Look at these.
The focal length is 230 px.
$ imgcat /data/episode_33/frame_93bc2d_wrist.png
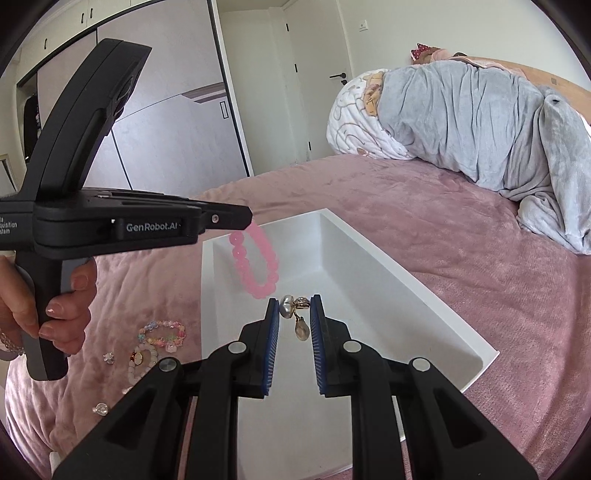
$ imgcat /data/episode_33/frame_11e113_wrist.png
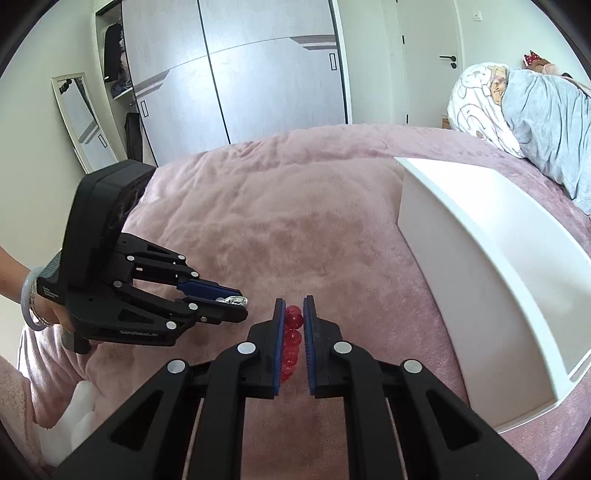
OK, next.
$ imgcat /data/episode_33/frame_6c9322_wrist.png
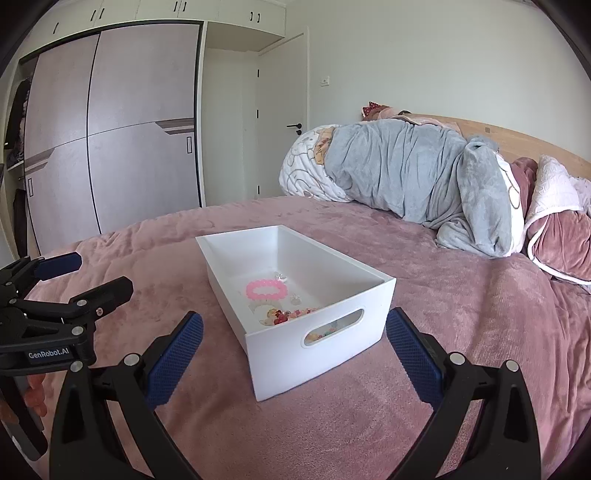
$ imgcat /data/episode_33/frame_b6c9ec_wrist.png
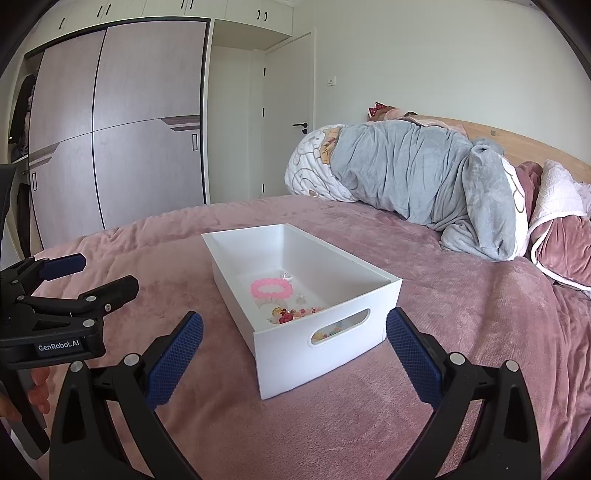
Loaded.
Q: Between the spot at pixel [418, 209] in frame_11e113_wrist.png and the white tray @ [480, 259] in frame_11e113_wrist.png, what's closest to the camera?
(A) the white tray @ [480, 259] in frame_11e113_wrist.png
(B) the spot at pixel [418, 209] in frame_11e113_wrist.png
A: A
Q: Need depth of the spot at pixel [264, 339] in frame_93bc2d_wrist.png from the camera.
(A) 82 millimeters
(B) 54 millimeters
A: A
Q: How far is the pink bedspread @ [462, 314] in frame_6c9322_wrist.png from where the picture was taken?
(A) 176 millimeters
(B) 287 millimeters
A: B
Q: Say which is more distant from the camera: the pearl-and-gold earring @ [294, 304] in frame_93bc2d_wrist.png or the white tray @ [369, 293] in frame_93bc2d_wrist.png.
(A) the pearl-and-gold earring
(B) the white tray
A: B
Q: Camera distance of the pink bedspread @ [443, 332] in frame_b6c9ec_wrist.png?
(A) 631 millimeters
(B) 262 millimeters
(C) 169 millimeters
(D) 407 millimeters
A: B
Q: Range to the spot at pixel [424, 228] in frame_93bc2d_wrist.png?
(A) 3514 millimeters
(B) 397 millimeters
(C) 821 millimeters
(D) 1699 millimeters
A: B
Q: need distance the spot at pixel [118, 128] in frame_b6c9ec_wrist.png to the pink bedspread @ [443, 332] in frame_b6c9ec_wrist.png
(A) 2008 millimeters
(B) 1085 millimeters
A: A
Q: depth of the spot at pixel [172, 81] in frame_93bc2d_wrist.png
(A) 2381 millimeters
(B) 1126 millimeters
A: B
